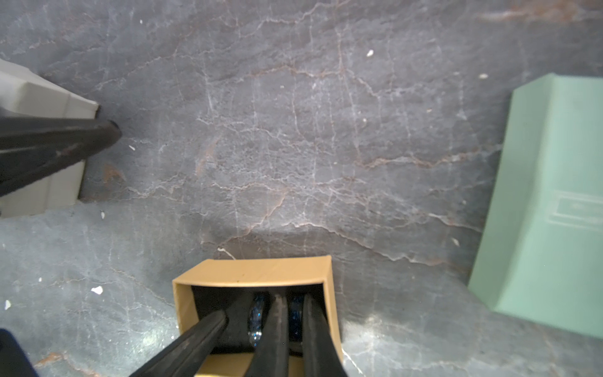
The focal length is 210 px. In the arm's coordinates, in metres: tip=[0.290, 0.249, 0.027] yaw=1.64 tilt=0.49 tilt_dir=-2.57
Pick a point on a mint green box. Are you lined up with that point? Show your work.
Mint green box: pixel (537, 276)
Going straight down, the gripper lands at: (297, 307)
Error right in the image: about 0.087 m
Error up in the image: about 0.023 m
Image right, in the arm's axes = (cos(yaw), sin(yaw)) = (cos(1.64), sin(1.64)) = (-0.069, 0.998)
Image up, in the arm's axes = (-sin(yaw), cos(yaw)) = (-0.998, -0.069)
Move = error right * image right + error up * image up = 0.087 * (-0.069, 0.998) + 0.023 * (-0.998, -0.069) = (-0.029, 0.085) m
New position = tip + move = (0.290, 0.249) + (-0.029, 0.085) = (0.261, 0.334) m
Distance to move = sqrt((-0.029)^2 + 0.085^2) = 0.090 m
Lined up (within 0.02 m)? 0.090 >= 0.02, so no
